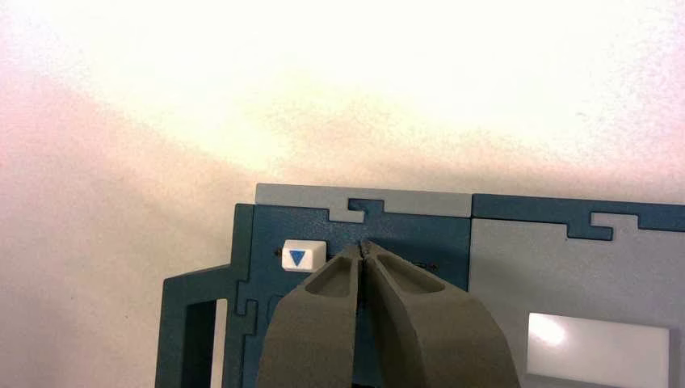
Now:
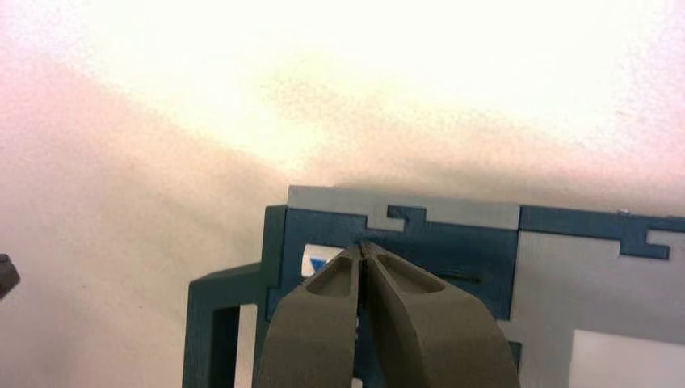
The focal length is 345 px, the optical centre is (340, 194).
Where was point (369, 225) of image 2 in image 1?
[331, 217]
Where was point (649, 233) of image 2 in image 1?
[593, 215]
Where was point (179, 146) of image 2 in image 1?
[166, 159]
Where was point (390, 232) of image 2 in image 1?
[351, 223]
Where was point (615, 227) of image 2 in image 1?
[561, 211]
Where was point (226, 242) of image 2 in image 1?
[210, 249]
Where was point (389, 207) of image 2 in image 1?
[350, 200]
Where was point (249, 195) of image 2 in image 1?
[231, 202]
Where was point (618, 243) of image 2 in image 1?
[565, 227]
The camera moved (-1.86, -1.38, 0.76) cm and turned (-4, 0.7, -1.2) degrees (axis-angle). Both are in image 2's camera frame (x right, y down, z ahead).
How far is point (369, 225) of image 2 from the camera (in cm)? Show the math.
In image 1: (331, 217)
Lens distortion: small
Without the rotation = (331, 217) rotated by (4, -0.7, 1.2) degrees = (327, 193)
Parallax in x = 327 - 369 = -42 px
Pixels from centre = 327 - 340 = -13 px
Depth = (focal length * move right - pixels from centre * move ahead) / parallax = (345 * (-1.86) - (-13) * 0.76) / (-42) = (-641.7 - (-9.88)) / (-42) = -631.82 / (-42) = 15.0 cm
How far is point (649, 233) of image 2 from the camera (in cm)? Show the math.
In image 1: (593, 215)
Lens distortion: small
Without the rotation = (593, 215) rotated by (4, -0.7, 1.2) degrees = (586, 196)
Parallax in x = 586 - 649 = -63 px
Pixels from centre = 586 - 340 = 246 px
Depth = (focal length * move right - pixels from centre * move ahead) / parallax = (345 * (-1.86) - 246 * 0.76) / (-63) = (-641.7 - 186.96) / (-63) = -828.66 / (-63) = 13.2 cm
